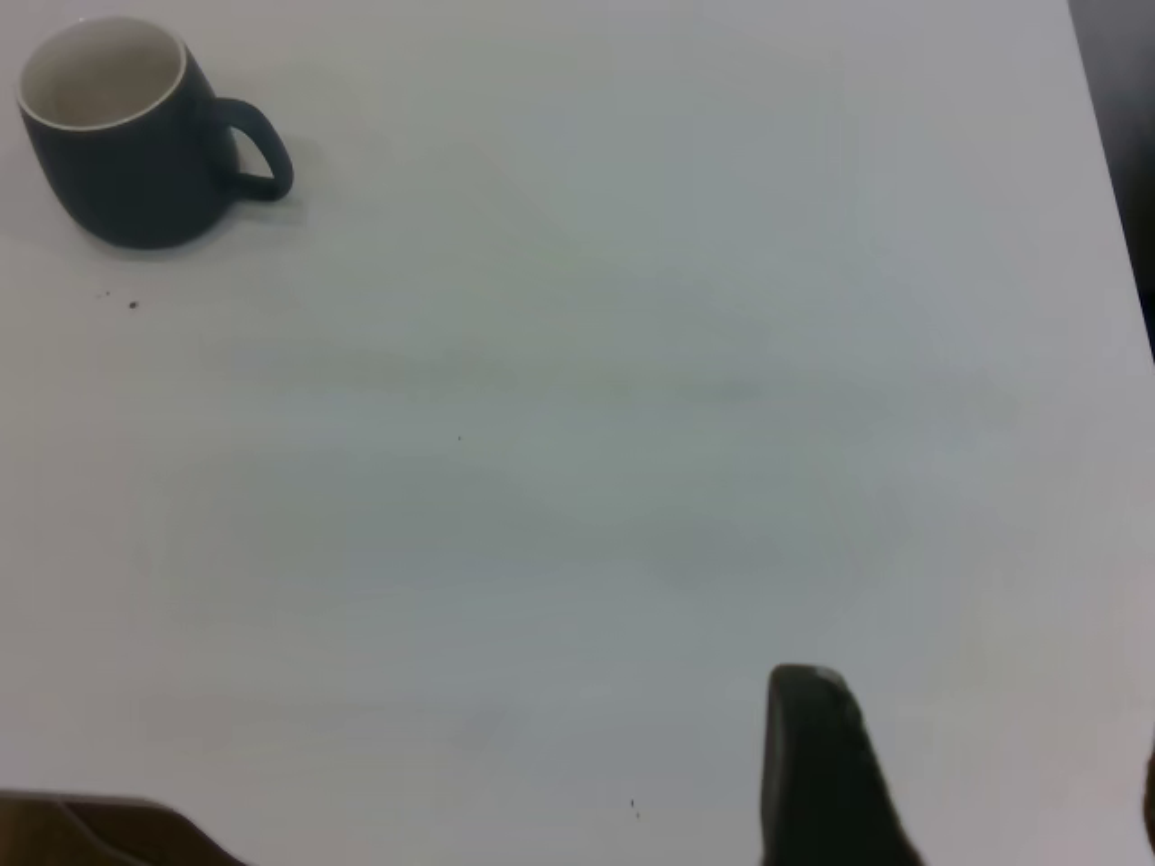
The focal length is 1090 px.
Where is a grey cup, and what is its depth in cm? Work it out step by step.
Pixel: (127, 172)
Edge pixels: (44, 174), (215, 94)
Size in the image = sqrt((215 - 44)**2 + (174 - 94)**2) = 189 px
Actual size ~ 9.5 cm
Depth = focal length * actual size / size in the image = 1090 * 9.5 / 189 = 54.8 cm
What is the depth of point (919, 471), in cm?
52.4
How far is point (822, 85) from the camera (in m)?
0.640
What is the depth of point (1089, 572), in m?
0.500
